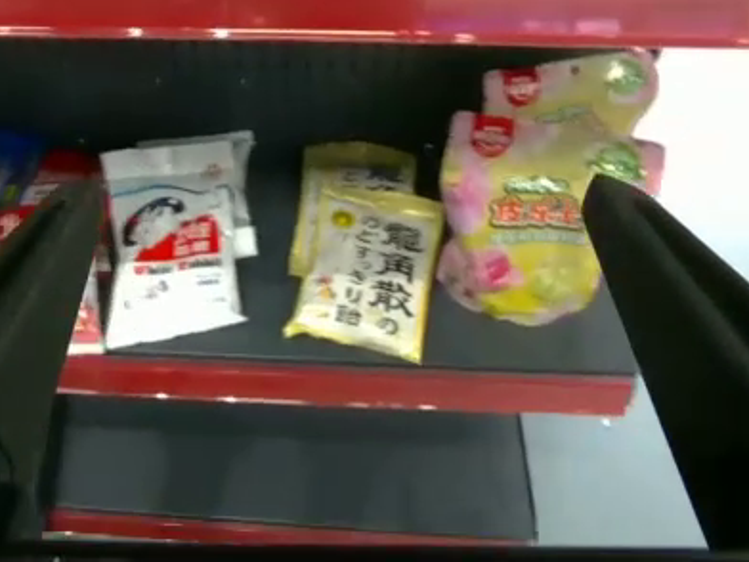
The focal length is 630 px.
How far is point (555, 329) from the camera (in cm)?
63.2
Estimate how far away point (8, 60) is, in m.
0.71
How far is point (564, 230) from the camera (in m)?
0.56
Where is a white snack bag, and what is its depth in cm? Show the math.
Location: (169, 190)
Opposite edges: (117, 249), (231, 240)
Apparent size = √((231 - 117)² + (249 - 240)²) = 114 px
Real size ≈ 11.9 cm
Depth = focal length · real size / apparent size = 630 · 11.9 / 114 = 65.8 cm
